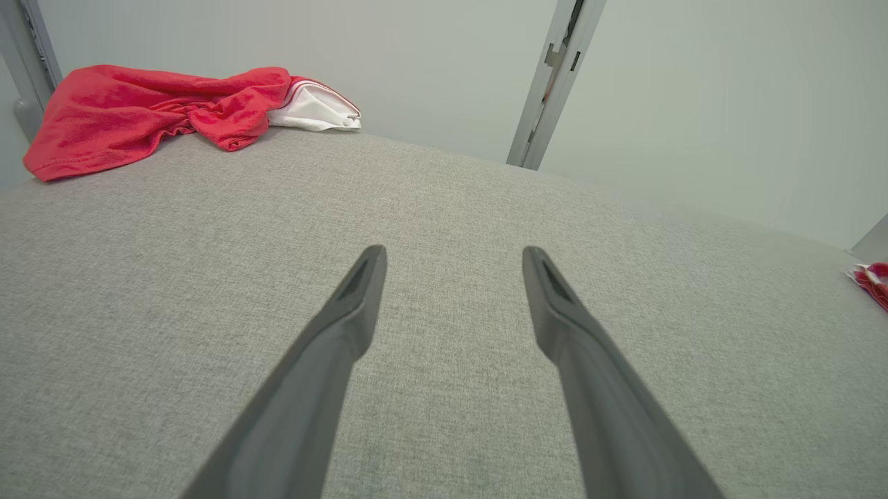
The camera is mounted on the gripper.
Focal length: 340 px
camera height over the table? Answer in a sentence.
The camera is 17.7 centimeters above the table.

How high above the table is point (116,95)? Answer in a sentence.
Measured up from the table, point (116,95) is at 2.4 centimeters.

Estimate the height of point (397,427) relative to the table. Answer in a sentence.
Measured up from the table, point (397,427) is at 0.0 centimeters.

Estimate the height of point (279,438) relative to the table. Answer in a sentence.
Measured up from the table, point (279,438) is at 11.1 centimeters.

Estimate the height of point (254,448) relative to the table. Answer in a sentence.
Point (254,448) is 11.2 centimeters above the table.

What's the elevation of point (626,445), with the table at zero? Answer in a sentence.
Relative to the table, the height of point (626,445) is 12.4 centimeters.

